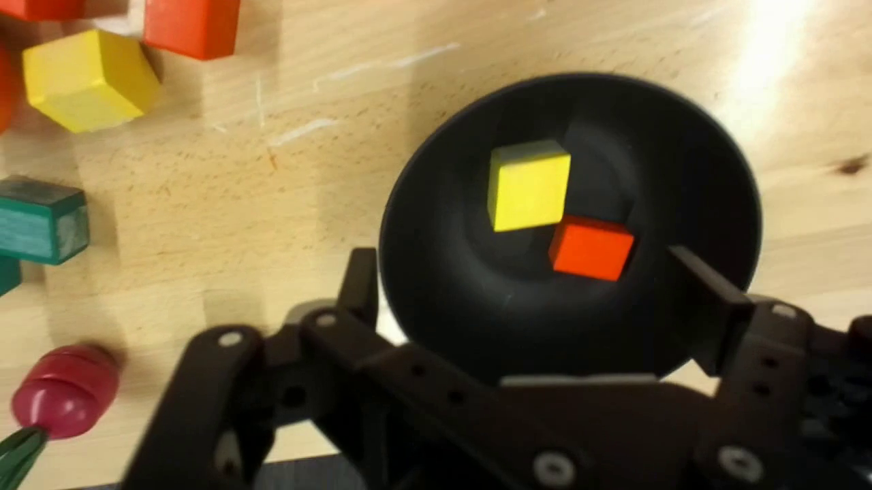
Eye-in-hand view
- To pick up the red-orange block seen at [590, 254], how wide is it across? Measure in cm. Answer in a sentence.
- A gripper closing on the red-orange block seen at [590, 254] needs an opening of about 4.2cm.
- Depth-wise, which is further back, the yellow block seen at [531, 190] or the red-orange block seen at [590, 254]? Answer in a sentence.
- Out of the yellow block seen at [531, 190] and the red-orange block seen at [590, 254], the one further from the camera is the red-orange block.
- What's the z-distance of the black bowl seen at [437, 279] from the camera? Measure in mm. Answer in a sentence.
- Measured from the camera, the black bowl seen at [437, 279] is 279mm away.
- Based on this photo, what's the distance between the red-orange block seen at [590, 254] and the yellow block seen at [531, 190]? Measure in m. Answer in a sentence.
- In the real scene, the red-orange block seen at [590, 254] and the yellow block seen at [531, 190] are separated by 0.062m, point to point.
